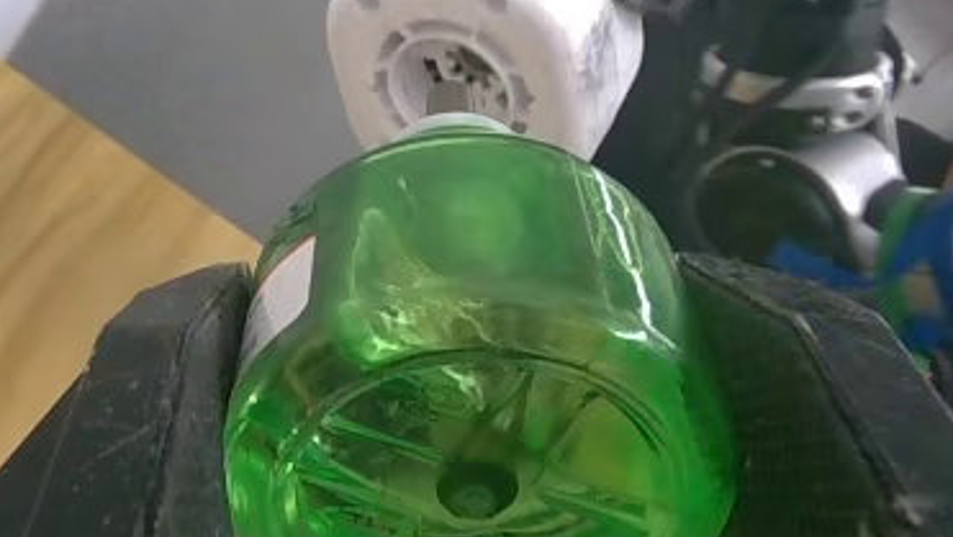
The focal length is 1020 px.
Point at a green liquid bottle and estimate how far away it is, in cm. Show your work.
Pixel: (479, 453)
Edge pixels: (227, 467), (684, 318)
Size in the image = sqrt((684 - 227)^2 + (467 - 318)^2) = 481 px
Actual size: about 4.0 cm
Distance = focal length * actual size / size in the image = 1020 * 4.0 / 481 = 8.5 cm
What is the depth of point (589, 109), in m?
0.181
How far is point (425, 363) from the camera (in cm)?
8.0
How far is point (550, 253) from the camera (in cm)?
8.4
